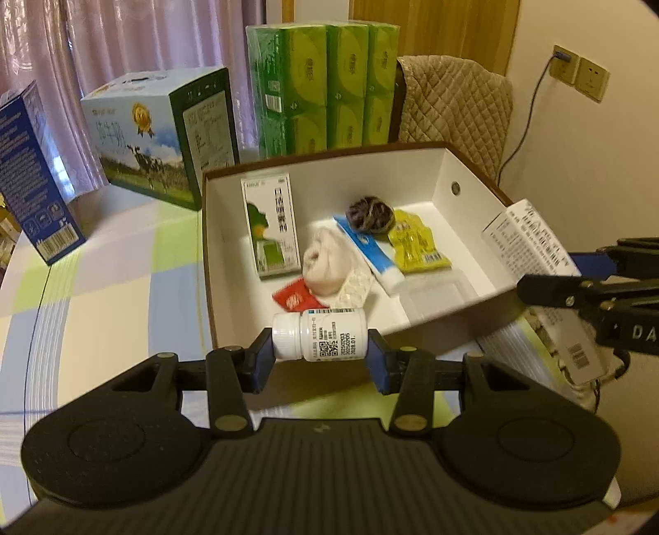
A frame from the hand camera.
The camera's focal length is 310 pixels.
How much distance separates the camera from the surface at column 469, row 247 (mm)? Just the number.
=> 414
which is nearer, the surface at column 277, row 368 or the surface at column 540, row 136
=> surface at column 277, row 368
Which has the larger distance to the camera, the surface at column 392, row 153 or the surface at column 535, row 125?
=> surface at column 535, row 125
